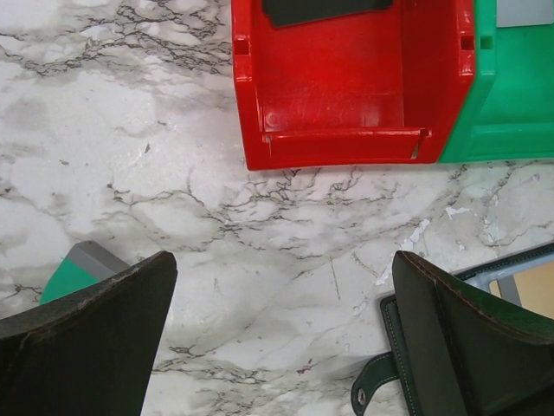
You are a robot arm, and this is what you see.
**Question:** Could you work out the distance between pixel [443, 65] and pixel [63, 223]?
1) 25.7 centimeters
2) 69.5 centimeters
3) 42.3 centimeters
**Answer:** 1

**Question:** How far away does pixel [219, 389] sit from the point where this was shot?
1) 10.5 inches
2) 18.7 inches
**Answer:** 1

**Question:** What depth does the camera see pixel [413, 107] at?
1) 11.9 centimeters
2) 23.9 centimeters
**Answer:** 2

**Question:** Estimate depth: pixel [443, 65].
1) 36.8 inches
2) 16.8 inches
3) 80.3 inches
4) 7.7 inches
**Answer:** 4

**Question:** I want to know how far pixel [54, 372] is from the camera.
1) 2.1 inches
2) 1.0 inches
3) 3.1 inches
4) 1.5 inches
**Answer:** 3

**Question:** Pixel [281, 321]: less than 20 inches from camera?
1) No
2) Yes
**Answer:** 2

